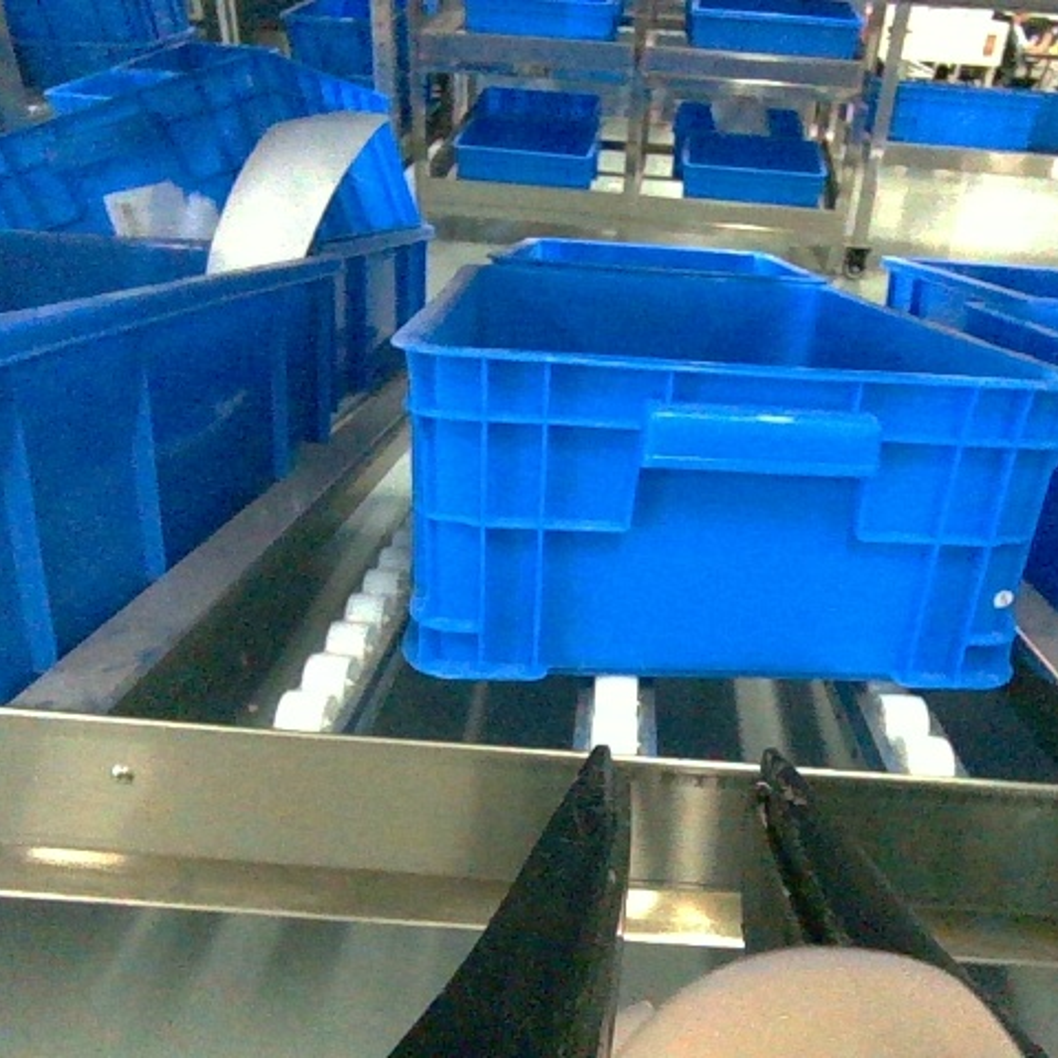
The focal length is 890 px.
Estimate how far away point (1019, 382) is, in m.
0.382
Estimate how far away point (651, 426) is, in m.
0.368
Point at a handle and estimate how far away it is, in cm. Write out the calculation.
Position in the image: (691, 435)
Opposite edges: (644, 435), (880, 446)
Size in pixels = √((880 − 644)² + (446 − 435)²) = 236 px
Actual size ≈ 10.2 cm
Depth = focal length × actual size / size in pixels = 890 × 10.2 / 236 = 38.5 cm
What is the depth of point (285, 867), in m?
0.389
